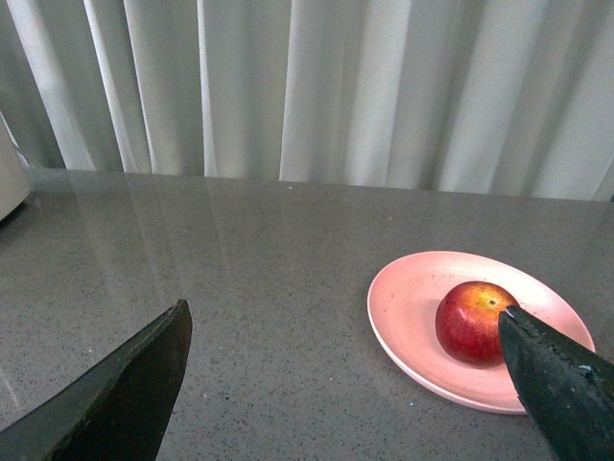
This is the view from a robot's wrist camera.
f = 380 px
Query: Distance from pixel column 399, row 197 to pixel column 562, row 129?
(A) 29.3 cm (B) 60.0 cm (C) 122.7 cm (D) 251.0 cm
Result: (A)
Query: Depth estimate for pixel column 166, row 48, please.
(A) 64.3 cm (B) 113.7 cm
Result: (A)
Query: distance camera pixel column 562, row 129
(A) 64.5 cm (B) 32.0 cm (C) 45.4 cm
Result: (A)
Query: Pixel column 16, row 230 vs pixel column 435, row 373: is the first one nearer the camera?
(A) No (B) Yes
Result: (A)
